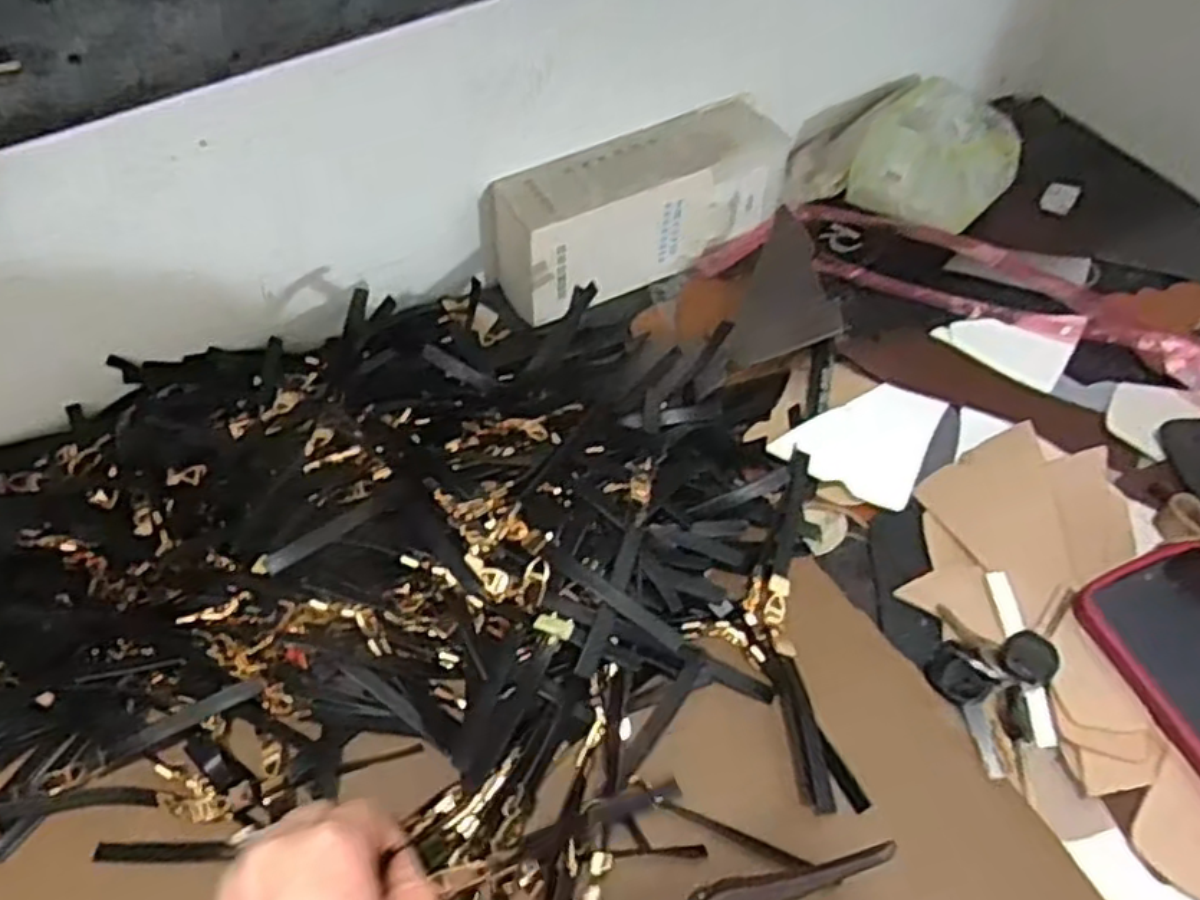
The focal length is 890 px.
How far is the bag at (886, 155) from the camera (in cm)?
69.3
